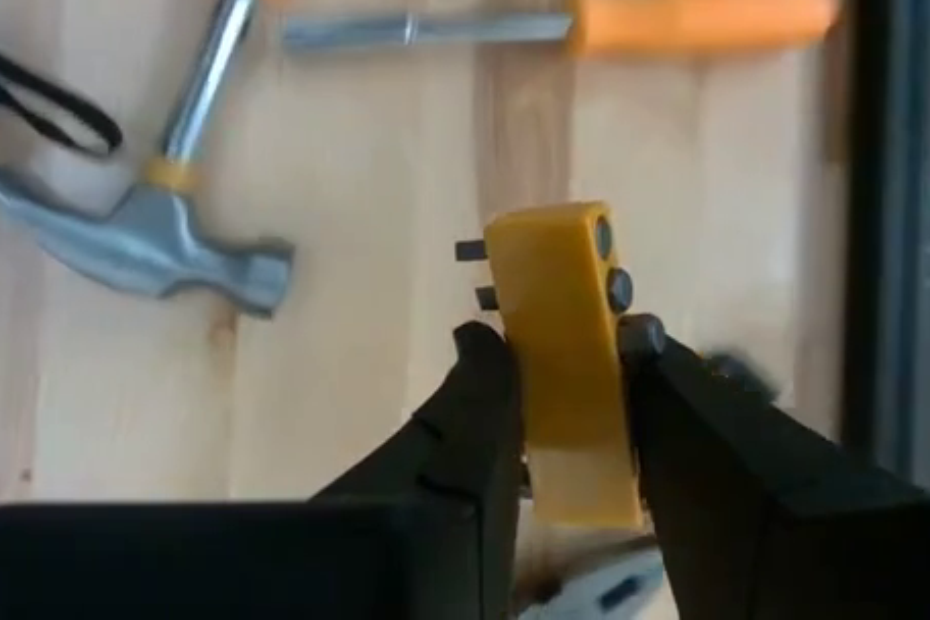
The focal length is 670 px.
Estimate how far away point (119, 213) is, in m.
0.159
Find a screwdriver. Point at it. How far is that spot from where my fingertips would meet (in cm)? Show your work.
Where the fingertips would meet: pixel (593, 364), depth ≈ 10.9 cm
Screwdriver: pixel (688, 17), depth ≈ 19.9 cm
Ahead = object depth − fingertip depth = 19.9 − 10.9 = 9.0 cm
Right of the fingertips ≈ 3.7 cm
Down from the fingertips ≈ -8.8 cm
Total distance = √(ahead² + right² + down²) = √(9.0² + 3.7² + (-8.8)²) = 13.1 cm
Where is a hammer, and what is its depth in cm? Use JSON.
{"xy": [139, 249], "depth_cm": 15.8}
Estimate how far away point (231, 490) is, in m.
0.178
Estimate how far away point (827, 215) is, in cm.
23.3
